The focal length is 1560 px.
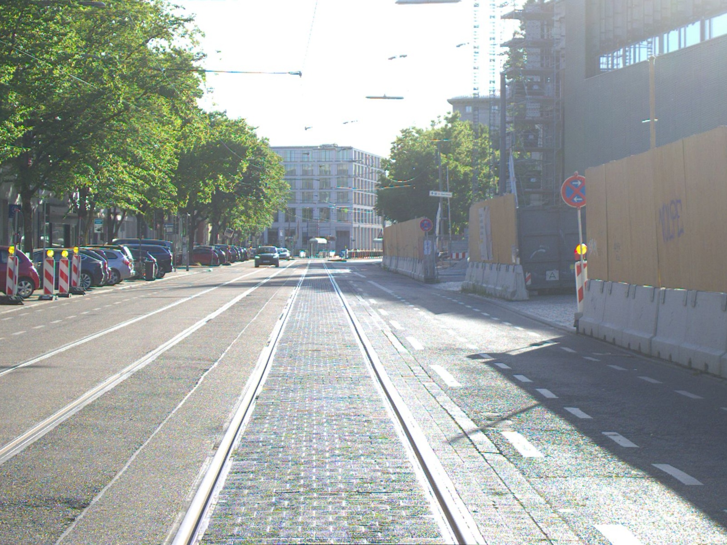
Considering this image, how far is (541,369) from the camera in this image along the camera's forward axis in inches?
786

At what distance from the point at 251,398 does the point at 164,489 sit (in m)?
5.95

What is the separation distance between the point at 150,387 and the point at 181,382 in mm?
819

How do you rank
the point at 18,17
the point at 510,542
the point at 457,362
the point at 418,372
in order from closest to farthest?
the point at 510,542 → the point at 418,372 → the point at 457,362 → the point at 18,17

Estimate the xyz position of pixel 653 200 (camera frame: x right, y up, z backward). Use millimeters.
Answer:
(4430, 1089, -23860)

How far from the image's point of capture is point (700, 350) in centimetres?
2029

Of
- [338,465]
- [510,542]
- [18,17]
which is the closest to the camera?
[510,542]

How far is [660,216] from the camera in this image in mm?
23520

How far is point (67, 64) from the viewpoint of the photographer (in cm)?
3997

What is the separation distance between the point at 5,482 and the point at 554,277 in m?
37.9

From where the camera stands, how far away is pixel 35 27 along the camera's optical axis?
4020 centimetres

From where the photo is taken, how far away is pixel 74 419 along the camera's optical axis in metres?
13.4

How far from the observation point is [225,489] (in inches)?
393

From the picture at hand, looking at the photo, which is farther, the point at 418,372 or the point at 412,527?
the point at 418,372

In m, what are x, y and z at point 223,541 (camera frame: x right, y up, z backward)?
(-0.72, -1.38, -8.04)

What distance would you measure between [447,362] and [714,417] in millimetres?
6730

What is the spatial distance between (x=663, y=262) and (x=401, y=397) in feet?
27.8

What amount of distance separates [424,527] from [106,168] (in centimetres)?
4986

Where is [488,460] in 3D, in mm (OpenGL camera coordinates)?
(890, -1331, -11108)

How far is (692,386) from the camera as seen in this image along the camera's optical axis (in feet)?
58.5

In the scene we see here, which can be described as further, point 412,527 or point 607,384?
point 607,384

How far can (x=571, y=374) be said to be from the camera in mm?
19251

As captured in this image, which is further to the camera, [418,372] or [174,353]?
[174,353]
